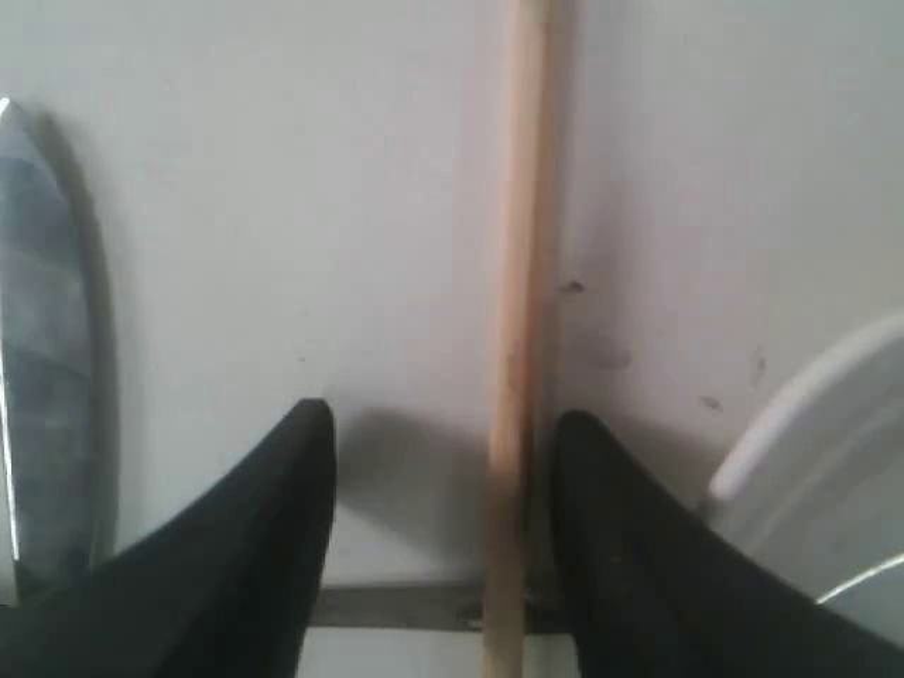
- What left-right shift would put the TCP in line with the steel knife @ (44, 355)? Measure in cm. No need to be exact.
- The lateral move that lines the hand up with the steel knife @ (44, 355) is 7 cm left.
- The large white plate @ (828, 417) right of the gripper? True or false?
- true
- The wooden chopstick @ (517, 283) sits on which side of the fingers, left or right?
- Measured against the claw, the wooden chopstick @ (517, 283) lies right.
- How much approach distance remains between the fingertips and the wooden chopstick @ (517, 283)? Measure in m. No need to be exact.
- For the fingertips to be even with the wooden chopstick @ (517, 283), the arm must advance 0.01 m.
